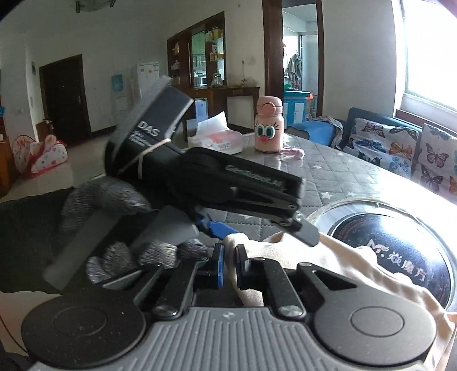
Operator: Say which is nearer to the lens: the pink bottle or the white refrigerator.
Robot: The pink bottle
Operator: width check, the pink bottle vs 10 centimeters: is it wider
Robot: Nope
Operator: Work out how far the pink bottle seen at <268, 123> is from the cream cloth seen at <357, 264>.
Robot: 44.1 centimeters
